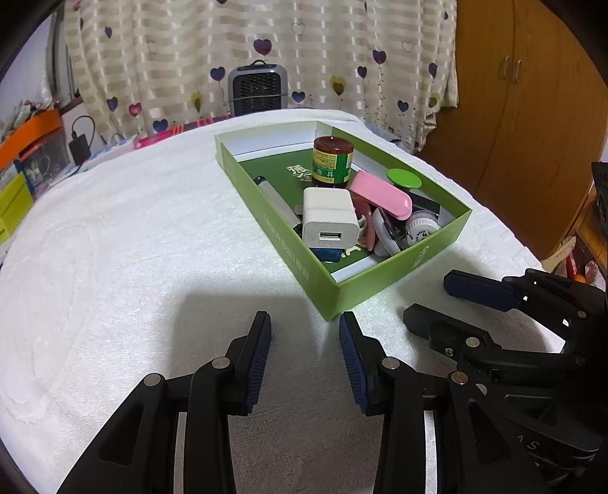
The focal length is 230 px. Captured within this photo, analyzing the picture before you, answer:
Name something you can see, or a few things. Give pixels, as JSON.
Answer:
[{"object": "grey pen-like stick", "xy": [277, 201]}]

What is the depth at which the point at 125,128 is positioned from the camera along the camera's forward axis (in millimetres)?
479

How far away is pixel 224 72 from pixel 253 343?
70.7cm

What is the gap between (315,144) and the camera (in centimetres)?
16.1

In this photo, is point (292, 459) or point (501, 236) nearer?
point (292, 459)

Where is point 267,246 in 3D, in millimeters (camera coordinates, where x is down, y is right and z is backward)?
(-8, -25, -166)

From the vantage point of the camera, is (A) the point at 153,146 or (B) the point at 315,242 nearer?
(B) the point at 315,242

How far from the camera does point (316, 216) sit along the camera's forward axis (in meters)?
0.13

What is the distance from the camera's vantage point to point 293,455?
7.8cm

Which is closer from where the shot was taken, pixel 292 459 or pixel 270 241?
pixel 292 459

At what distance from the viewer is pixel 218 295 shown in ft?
0.45

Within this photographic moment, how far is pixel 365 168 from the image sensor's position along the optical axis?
24.7cm

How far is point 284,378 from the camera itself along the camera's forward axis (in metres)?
0.10

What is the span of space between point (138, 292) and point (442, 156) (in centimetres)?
109.3

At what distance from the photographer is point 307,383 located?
0.10 m

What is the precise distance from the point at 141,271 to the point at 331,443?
0.553 feet

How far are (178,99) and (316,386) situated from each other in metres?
0.76

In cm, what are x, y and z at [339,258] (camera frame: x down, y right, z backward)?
(0.0, 2.4, -15.1)
